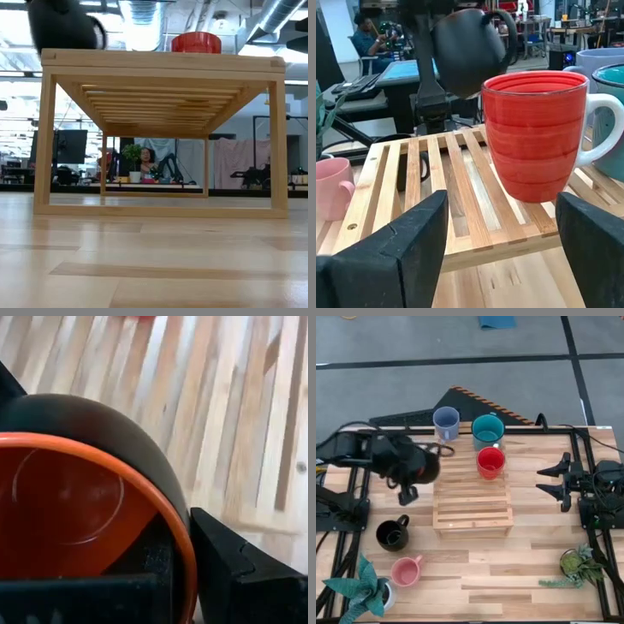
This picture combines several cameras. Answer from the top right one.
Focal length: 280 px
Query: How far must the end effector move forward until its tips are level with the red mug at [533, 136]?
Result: 113 millimeters
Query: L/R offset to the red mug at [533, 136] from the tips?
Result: Right by 32 millimeters
